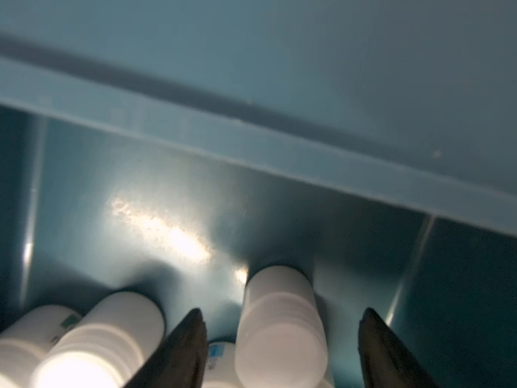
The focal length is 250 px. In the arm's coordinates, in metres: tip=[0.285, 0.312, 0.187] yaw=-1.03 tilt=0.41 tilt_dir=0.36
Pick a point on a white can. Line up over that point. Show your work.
White can: at (280, 344)
Spot straight below the gripper: (280, 326)
Gap right in the image ≈ 0.000 m
Gap up in the image ≈ -0.002 m
Image right, in the arm's axes = (cos(yaw), sin(yaw)) = (cos(-1.03), sin(-1.03)) = (0.515, -0.857)
Image up, in the arm's axes = (-sin(yaw), cos(yaw)) = (0.857, 0.515)
Move = gap right × image right + gap up × image up = 0.000 × (0.515, -0.857) + (-0.002) × (0.857, 0.515) = (-0.002, -0.001) m
Goal = tip + move = (0.285, 0.312) + (-0.002, -0.001) = (0.283, 0.311) m
Length of the move = √((-0.002)² + (-0.001)²) = 0.002 m
Lined up to begin with (within 0.02 m)? 0.002 < 0.02, so yes
